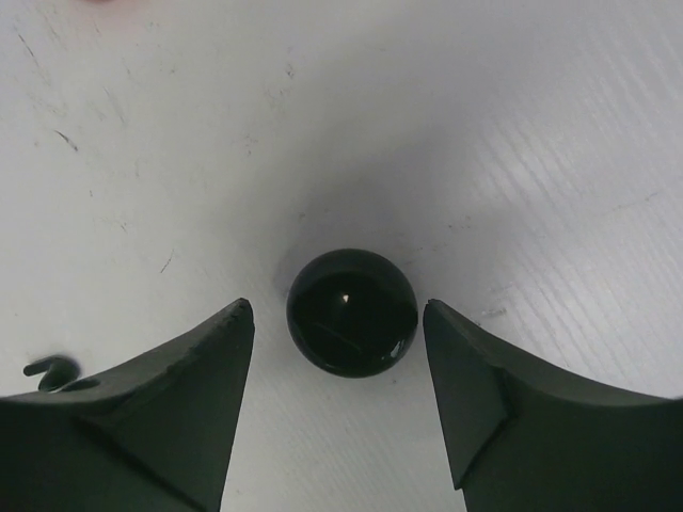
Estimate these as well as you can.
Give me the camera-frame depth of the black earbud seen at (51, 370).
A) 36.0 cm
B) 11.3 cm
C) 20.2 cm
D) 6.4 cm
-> C)
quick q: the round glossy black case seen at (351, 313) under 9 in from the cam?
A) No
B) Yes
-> B)
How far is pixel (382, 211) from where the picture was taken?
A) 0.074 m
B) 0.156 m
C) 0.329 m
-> B)
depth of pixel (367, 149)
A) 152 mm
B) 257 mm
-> A)
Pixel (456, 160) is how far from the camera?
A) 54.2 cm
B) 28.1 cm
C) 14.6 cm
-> C)
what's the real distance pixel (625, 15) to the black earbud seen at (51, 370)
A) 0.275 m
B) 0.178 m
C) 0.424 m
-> A)
